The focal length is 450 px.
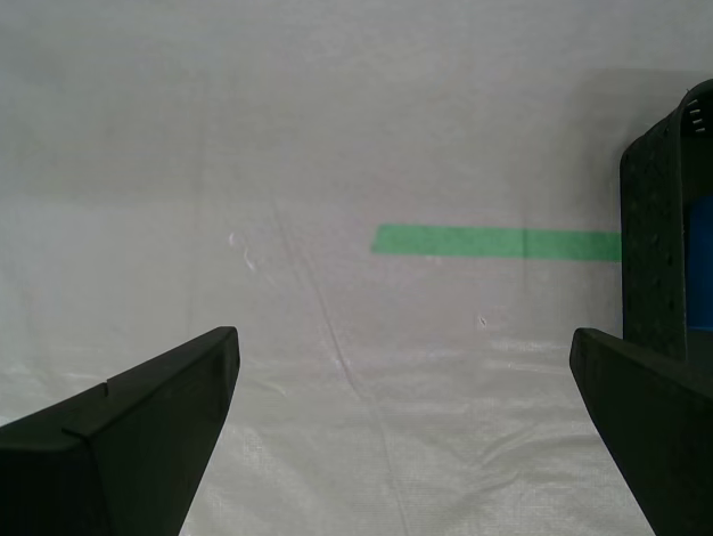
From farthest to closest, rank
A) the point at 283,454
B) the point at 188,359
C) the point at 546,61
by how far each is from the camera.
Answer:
the point at 546,61, the point at 283,454, the point at 188,359

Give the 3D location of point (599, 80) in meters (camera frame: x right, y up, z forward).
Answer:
(0.157, 0.121, 0.286)

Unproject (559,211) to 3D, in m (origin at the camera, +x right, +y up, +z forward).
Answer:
(0.126, 0.035, 0.276)

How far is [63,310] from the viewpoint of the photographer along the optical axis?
27.0 cm

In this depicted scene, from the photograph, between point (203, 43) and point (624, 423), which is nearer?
point (624, 423)

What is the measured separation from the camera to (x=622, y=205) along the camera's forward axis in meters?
0.273

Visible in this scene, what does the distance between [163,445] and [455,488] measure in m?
0.227

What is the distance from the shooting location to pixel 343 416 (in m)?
0.262

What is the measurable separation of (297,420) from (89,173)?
0.654 ft

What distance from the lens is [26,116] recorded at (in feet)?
0.934

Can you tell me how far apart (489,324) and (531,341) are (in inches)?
1.08

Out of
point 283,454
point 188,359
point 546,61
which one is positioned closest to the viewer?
point 188,359

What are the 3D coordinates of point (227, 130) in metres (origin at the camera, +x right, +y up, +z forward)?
(-0.081, 0.086, 0.283)

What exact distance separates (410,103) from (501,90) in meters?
0.059

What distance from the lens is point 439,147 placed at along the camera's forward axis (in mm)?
281

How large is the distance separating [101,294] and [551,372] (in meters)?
0.275

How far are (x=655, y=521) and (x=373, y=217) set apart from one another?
216mm

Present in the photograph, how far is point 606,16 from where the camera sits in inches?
11.51

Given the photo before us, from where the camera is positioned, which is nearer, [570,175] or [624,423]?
[624,423]

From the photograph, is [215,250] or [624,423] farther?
[215,250]

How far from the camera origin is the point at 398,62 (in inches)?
11.34

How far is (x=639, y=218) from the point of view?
0.834 ft

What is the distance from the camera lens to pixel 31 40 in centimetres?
29.1
